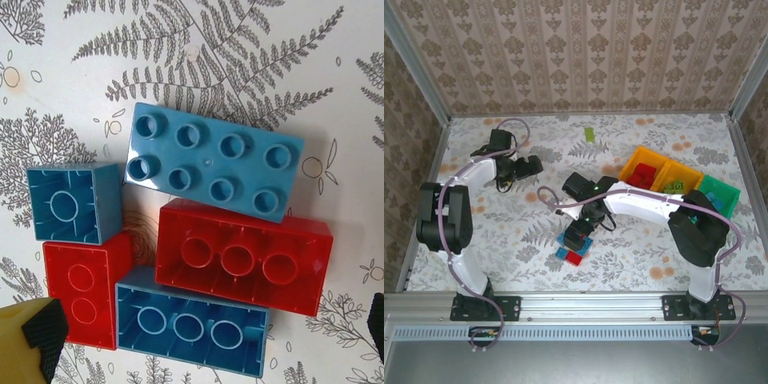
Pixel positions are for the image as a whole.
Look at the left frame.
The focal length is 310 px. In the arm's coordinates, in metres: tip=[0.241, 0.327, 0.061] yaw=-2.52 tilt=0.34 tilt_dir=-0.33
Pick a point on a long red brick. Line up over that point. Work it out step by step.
Long red brick: at (242, 253)
Spot straight below the gripper: (230, 271)
Error right in the image ≈ 0.004 m
Error up in the image ≈ 0.006 m
Image right, in the arm's axes = (cos(yaw), sin(yaw)) = (cos(-2.52), sin(-2.52)) = (-0.813, -0.582)
Image up, in the arm's axes = (-sin(yaw), cos(yaw)) = (0.582, -0.813)
Move = error right × image right + error up × image up = 0.004 × (-0.813, -0.582) + 0.006 × (0.582, -0.813) = (0.000, -0.007) m
Goal = tip + move = (0.241, 0.327) + (0.000, -0.007) = (0.241, 0.320) m
Length of the move = √(0.000² + (-0.007)²) = 0.007 m
Lined up before moving (within 0.02 m)? 0.007 < 0.02, so yes
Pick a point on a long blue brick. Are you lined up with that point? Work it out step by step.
Long blue brick: at (216, 160)
Spot straight below the gripper: (230, 271)
Error right in the image ≈ -0.005 m
Error up in the image ≈ 0.043 m
Image right, in the arm's axes = (cos(yaw), sin(yaw)) = (cos(-2.52), sin(-2.52)) = (-0.813, -0.582)
Image up, in the arm's axes = (-sin(yaw), cos(yaw)) = (0.582, -0.813)
Move = error right × image right + error up × image up = -0.005 × (-0.813, -0.582) + 0.043 × (0.582, -0.813) = (0.029, -0.032) m
Goal = tip + move = (0.241, 0.327) + (0.029, -0.032) = (0.270, 0.295) m
Length of the move = √(0.029² + (-0.032)²) = 0.043 m
Lined up (within 0.02 m)? 0.043 ≥ 0.02, so no
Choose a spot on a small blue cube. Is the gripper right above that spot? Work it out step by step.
Small blue cube: at (73, 201)
Spot straight below the gripper: (230, 271)
Error right in the image ≈ -0.070 m
Error up in the image ≈ 0.024 m
Image right, in the arm's axes = (cos(yaw), sin(yaw)) = (cos(-2.52), sin(-2.52)) = (-0.813, -0.582)
Image up, in the arm's axes = (-sin(yaw), cos(yaw)) = (0.582, -0.813)
Move = error right × image right + error up × image up = -0.070 × (-0.813, -0.582) + 0.024 × (0.582, -0.813) = (0.071, 0.021) m
Goal = tip + move = (0.241, 0.327) + (0.071, 0.021) = (0.312, 0.348) m
Length of the move = √(0.071² + 0.021²) = 0.074 m
Lined up (within 0.02 m)? 0.074 ≥ 0.02, so no
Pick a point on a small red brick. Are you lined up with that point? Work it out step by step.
Small red brick: at (83, 287)
Spot straight below the gripper: (230, 271)
Error right in the image ≈ -0.065 m
Error up in the image ≈ -0.013 m
Image right, in the arm's axes = (cos(yaw), sin(yaw)) = (cos(-2.52), sin(-2.52)) = (-0.813, -0.582)
Image up, in the arm's axes = (-sin(yaw), cos(yaw)) = (0.582, -0.813)
Move = error right × image right + error up × image up = -0.065 × (-0.813, -0.582) + (-0.013) × (0.582, -0.813) = (0.045, 0.048) m
Goal = tip + move = (0.241, 0.327) + (0.045, 0.048) = (0.286, 0.375) m
Length of the move = √(0.045² + 0.048²) = 0.066 m
Lined up (within 0.02 m)? 0.066 ≥ 0.02, so no
